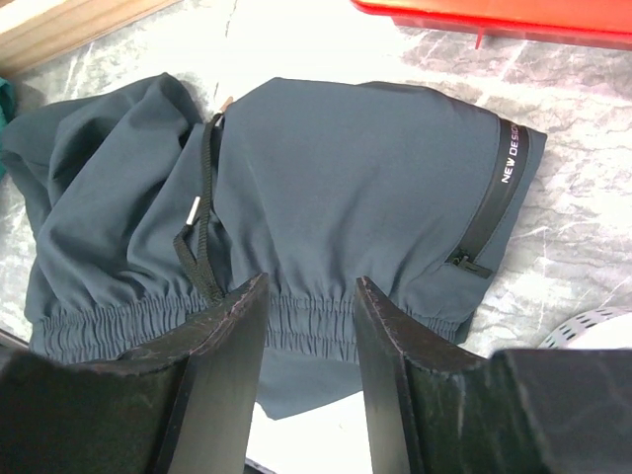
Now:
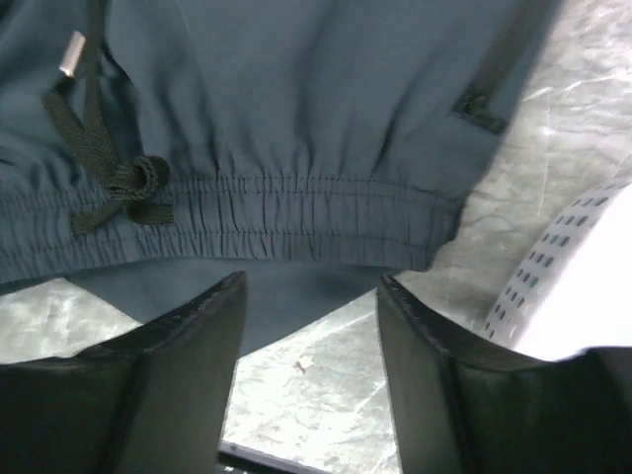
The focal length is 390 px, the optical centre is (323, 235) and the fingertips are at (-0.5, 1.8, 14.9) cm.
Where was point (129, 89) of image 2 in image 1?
[225, 237]
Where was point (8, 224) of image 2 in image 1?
[148, 317]
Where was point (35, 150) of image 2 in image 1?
[167, 272]
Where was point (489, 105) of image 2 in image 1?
[473, 260]
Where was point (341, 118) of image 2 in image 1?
[363, 268]
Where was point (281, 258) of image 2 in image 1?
[321, 355]
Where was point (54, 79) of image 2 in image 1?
[181, 228]
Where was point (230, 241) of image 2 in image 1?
[287, 339]
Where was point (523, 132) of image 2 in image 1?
[523, 261]
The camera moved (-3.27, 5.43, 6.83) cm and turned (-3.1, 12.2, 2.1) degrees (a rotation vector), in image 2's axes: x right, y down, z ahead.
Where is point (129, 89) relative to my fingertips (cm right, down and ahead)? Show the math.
Same point in image 1: (225, 237)
Lens distortion: small
Corrected for the turn = (225, 237) rotated by (3.1, -12.2, -2.1) degrees = (130, 221)
Parallax in y = 221 - 89 = 132 px
Pixels from centre = 221 - 235 = -14 px
Depth = (focal length * move down - pixels from centre * move ahead) / parallax = (390 * 5.43 - (-14) * 6.83) / 132 = (2117.7 - (-95.62)) / 132 = 2213.32 / 132 = 16.8 cm
Right of the camera: about -8.5 cm
Down from the camera: about -6.4 cm
Offset = (right, down, depth) - fingertips = (-8.5, -6.4, 16.8) - (-0.5, 1.8, 14.9) = (-8.0, -8.2, 1.9) cm
Would closing now pinch that exact spot? no
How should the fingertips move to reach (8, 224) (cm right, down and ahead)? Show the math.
Same point in image 1: (148, 317)
Lens distortion: small
Corrected for the turn = (148, 317) rotated by (3.1, -12.2, -2.1) degrees = (42, 313)
Parallax in y = 313 - 224 = 89 px
Pixels from centre = 313 - 235 = 78 px
Depth = (focal length * move down - pixels from centre * move ahead) / parallax = (390 * 5.43 - 78 * 6.83) / 89 = (2117.7 - 532.74) / 89 = 1584.96 / 89 = 17.8 cm
Right of the camera: about -14.6 cm
Down from the camera: about -0.5 cm
Offset = (right, down, depth) - fingertips = (-14.6, -0.5, 17.8) - (-0.5, 1.8, 14.9) = (-14.1, -2.3, 2.9) cm
Would closing now pinch that exact spot? no
